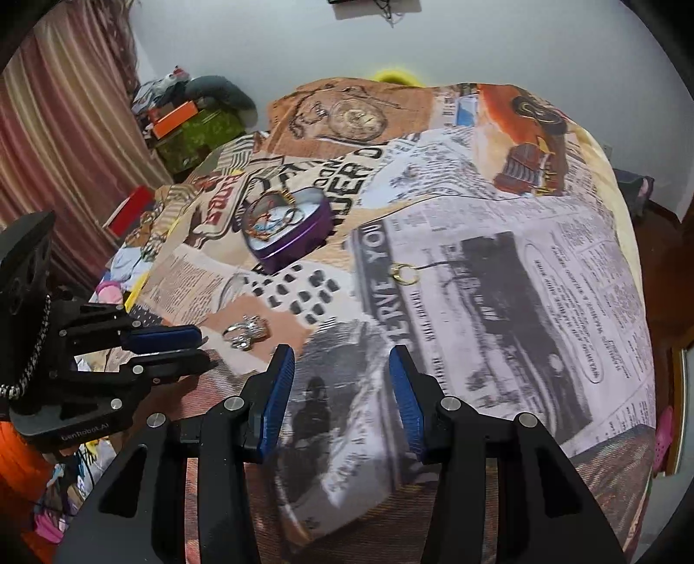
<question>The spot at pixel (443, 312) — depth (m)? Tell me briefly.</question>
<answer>0.162 m.</answer>
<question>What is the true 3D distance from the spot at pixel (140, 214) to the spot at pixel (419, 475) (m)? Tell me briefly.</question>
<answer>Estimated: 1.362 m.</answer>
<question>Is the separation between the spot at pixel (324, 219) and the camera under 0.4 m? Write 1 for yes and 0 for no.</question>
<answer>1</answer>
